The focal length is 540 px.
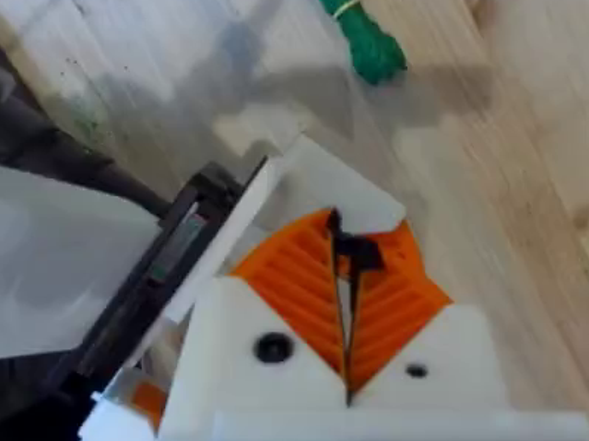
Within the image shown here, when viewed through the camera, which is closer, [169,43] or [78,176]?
[78,176]

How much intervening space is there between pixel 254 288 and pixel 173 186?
0.245 meters

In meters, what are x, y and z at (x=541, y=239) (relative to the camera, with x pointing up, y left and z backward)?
(-0.014, -0.184, -0.391)

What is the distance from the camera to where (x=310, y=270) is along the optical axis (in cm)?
17.2

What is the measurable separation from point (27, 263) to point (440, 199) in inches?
11.46

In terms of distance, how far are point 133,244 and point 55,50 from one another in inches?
9.62

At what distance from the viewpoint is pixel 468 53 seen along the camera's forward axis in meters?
0.363

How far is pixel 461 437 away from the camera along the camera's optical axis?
94mm

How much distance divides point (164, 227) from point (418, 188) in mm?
233

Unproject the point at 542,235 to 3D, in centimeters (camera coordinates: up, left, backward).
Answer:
(-1.1, -18.5, -39.0)

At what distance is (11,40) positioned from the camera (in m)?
0.378

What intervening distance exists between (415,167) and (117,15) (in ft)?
0.750

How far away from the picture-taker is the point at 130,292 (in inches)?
7.99

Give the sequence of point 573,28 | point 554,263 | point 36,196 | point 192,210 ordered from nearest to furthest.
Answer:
point 36,196 < point 192,210 < point 573,28 < point 554,263

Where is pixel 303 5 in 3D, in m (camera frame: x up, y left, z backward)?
(0.145, -0.006, -0.361)

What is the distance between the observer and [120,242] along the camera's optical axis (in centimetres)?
19.0

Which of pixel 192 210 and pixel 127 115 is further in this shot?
pixel 127 115

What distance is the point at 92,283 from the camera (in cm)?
19.0

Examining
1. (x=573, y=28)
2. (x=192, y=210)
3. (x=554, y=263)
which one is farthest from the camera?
(x=554, y=263)

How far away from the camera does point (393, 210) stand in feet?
0.723

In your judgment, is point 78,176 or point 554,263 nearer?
point 78,176

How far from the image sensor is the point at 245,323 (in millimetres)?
149

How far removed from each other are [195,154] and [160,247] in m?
0.199
